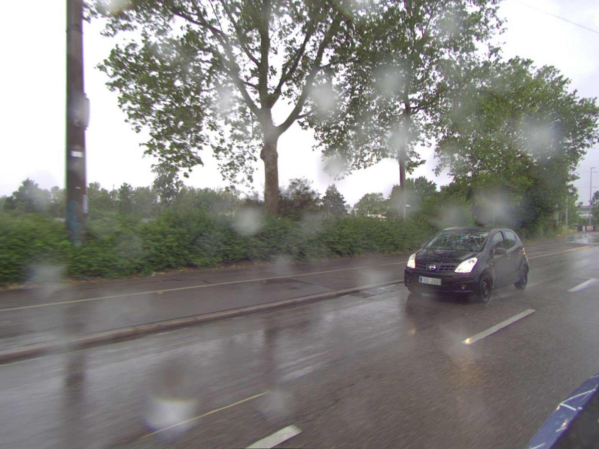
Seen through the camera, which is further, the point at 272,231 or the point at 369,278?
the point at 272,231

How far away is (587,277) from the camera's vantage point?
10.9 metres

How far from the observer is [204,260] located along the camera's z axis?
10.5 m

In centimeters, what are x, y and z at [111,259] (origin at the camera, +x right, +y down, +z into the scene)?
(-451, 81, 863)

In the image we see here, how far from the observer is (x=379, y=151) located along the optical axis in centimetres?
2445

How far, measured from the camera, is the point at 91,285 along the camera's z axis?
7.82m

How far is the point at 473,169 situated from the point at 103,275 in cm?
3375

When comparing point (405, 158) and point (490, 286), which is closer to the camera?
point (490, 286)

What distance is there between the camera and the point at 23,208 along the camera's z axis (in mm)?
7766

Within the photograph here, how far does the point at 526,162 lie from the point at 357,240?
20.7m

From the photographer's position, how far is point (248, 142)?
53.8 ft

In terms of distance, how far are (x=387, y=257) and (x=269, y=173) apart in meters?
5.77

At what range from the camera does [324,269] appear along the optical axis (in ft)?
37.1

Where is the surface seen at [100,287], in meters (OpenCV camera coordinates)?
(-4.14, 1.27, 7.48)

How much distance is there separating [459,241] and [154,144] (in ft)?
29.4

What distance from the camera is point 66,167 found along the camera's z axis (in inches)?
332

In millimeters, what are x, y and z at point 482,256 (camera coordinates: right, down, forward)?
(3542, 606, 7527)

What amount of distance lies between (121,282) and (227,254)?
11.8 ft

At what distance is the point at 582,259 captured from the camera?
53.1 feet

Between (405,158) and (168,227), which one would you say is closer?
(168,227)

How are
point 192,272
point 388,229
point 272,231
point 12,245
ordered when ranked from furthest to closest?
point 388,229 → point 272,231 → point 192,272 → point 12,245

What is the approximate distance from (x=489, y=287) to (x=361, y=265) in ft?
17.3

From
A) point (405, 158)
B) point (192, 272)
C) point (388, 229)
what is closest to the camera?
point (192, 272)
